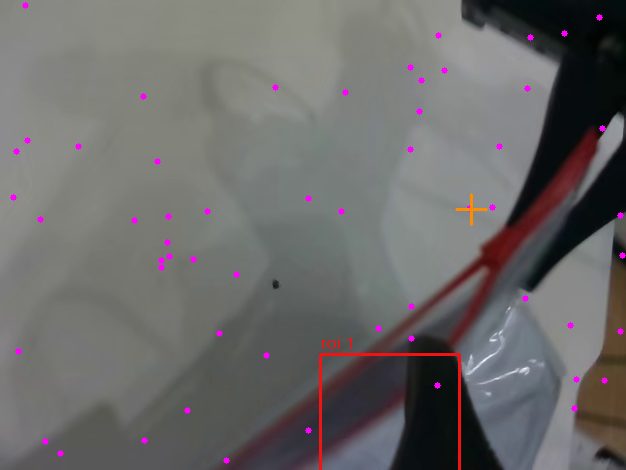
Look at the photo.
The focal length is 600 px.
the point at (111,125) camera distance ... 280 mm
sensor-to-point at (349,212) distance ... 350 mm
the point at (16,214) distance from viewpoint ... 243 mm
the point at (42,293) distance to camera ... 241 mm
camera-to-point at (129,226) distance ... 271 mm
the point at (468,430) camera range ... 90 mm
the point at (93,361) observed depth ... 245 mm
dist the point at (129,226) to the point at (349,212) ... 130 mm
